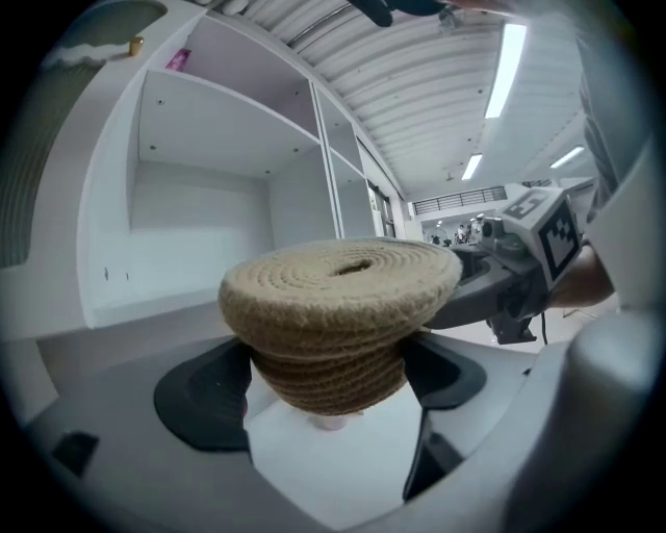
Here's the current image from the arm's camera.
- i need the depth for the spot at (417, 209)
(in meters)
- Maybe 4.114 meters.
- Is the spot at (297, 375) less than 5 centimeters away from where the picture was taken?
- no
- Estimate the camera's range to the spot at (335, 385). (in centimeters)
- Maybe 7.4 centimeters.
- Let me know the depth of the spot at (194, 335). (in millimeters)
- It's roughly 331 millimeters from the lens.
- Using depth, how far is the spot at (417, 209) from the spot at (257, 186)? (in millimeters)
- Looks like 4771 millimeters.
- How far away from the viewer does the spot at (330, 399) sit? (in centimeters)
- It's about 7.7 centimeters away.
